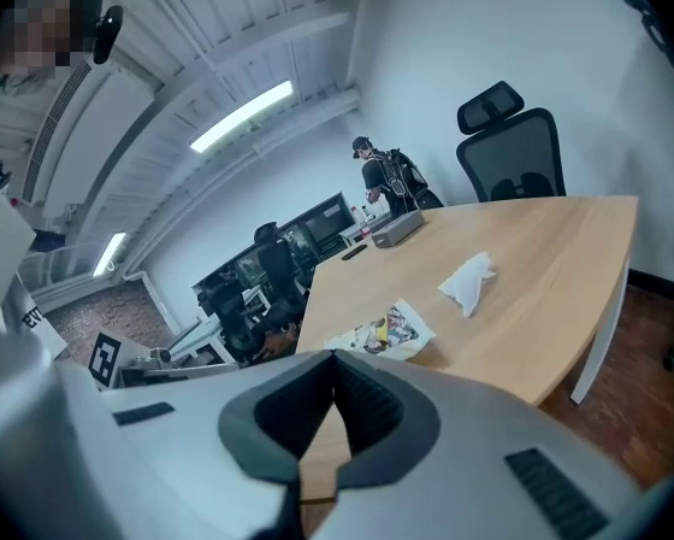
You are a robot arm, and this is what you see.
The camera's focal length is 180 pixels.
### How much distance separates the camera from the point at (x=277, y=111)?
Its depth is about 2.22 meters.

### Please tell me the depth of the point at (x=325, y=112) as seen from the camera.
Approximately 2.08 meters.

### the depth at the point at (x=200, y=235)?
Its depth is about 2.97 meters.

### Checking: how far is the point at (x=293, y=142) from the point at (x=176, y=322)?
I get 4.65 meters.

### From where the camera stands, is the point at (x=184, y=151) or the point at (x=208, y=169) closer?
That's the point at (x=184, y=151).

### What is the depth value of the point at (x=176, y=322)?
3.38 meters from the camera.

